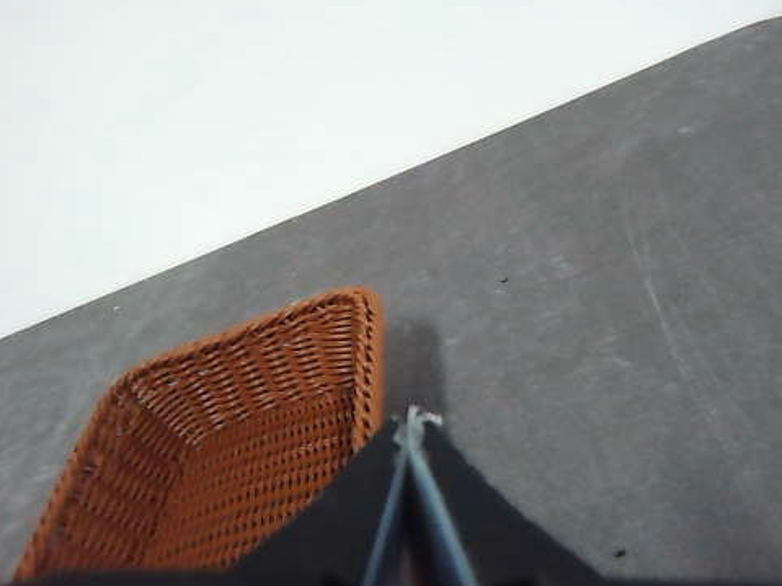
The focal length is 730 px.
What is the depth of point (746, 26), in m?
0.733
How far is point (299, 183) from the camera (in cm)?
75.0
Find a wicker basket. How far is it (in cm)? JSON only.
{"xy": [216, 439], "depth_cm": 47.4}
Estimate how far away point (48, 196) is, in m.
0.725
